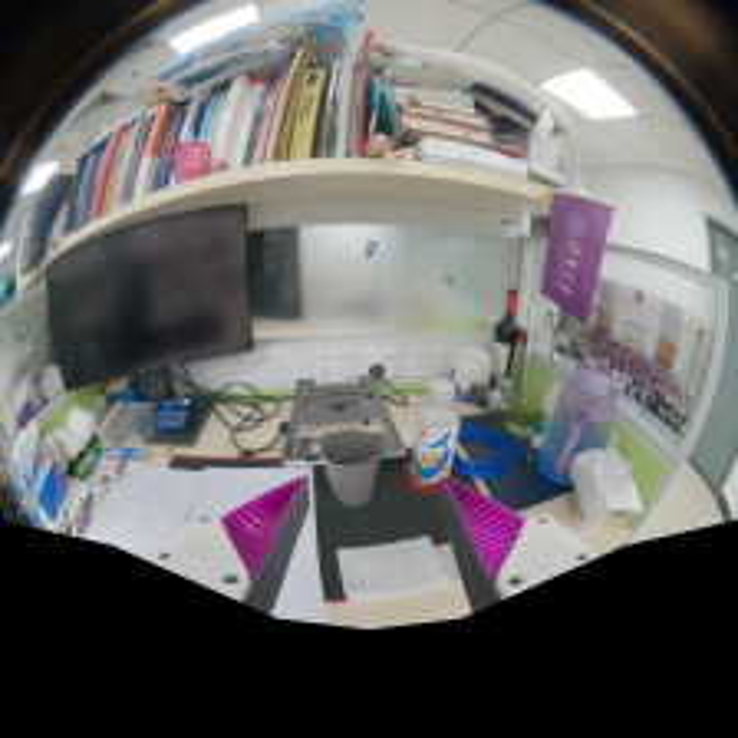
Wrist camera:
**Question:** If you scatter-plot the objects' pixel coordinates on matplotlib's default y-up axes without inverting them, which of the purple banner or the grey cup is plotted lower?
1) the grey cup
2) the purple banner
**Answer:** 2

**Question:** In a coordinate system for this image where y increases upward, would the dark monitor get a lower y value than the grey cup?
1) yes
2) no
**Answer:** 2

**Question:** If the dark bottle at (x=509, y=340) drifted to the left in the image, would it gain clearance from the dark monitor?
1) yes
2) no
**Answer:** 2

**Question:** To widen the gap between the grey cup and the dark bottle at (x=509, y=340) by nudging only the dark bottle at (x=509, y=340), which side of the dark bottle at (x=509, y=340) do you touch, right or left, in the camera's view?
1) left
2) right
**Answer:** 1

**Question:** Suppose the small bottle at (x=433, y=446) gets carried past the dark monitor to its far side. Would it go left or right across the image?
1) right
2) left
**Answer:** 2

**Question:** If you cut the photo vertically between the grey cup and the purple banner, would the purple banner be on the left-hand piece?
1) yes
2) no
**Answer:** 2

